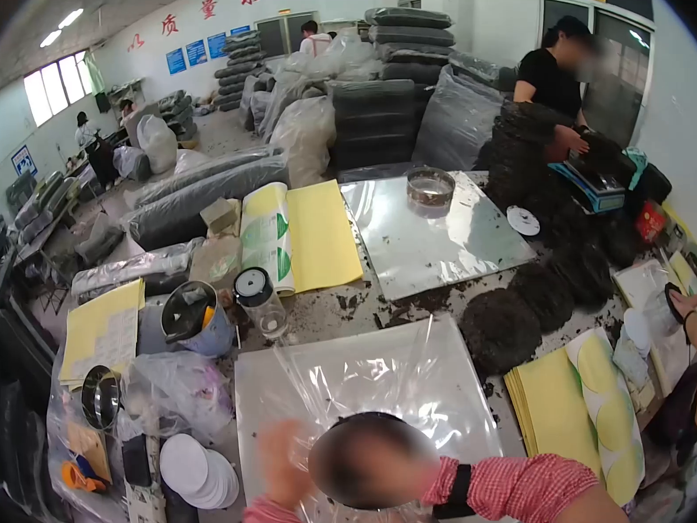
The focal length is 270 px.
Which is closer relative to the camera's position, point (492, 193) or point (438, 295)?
point (438, 295)

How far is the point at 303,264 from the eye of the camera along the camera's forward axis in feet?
2.459

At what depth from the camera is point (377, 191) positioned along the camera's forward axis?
3.155ft

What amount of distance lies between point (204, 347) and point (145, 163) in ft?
11.770

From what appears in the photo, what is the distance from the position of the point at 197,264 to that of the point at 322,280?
1.161 feet

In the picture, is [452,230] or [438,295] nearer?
[438,295]

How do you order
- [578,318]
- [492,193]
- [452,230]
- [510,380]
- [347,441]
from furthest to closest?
[492,193] > [452,230] > [578,318] > [510,380] > [347,441]

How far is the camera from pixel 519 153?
77.8cm

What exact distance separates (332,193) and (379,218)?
0.203m

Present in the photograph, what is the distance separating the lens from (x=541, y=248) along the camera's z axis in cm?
73.4

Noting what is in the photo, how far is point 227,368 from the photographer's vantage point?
55.8cm

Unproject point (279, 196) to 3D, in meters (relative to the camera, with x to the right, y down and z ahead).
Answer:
(-0.245, -0.231, 0.930)

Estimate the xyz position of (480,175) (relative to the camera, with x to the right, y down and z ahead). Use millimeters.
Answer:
(561, -372, 1030)

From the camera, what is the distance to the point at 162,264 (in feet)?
2.325

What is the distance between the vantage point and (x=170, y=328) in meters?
0.482

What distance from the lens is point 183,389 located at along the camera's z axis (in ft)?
1.308

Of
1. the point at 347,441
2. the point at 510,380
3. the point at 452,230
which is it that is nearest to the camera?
the point at 347,441

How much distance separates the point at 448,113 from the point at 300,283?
73.66 inches

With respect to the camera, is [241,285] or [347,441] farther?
[241,285]

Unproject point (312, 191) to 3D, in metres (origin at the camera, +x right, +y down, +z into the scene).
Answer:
(-0.128, -0.251, 0.955)

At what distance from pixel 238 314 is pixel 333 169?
1.641 metres

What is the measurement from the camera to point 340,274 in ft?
2.337

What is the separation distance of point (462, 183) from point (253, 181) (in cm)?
80.0
